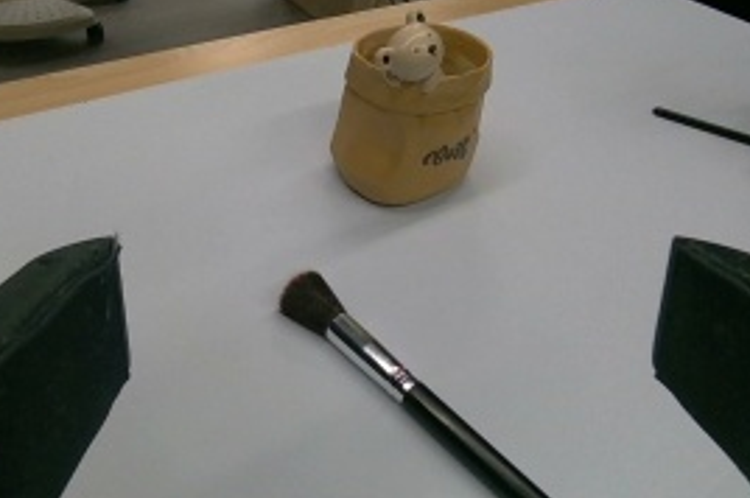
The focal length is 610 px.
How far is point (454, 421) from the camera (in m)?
0.232
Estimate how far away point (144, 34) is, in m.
1.918
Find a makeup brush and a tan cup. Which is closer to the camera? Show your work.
Makeup brush: at (309, 306), depth ≈ 27.0 cm
Tan cup: at (407, 130), depth ≈ 31.1 cm
Depths: 27.0 < 31.1
Closer to the camera: makeup brush
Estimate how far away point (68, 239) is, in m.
0.315
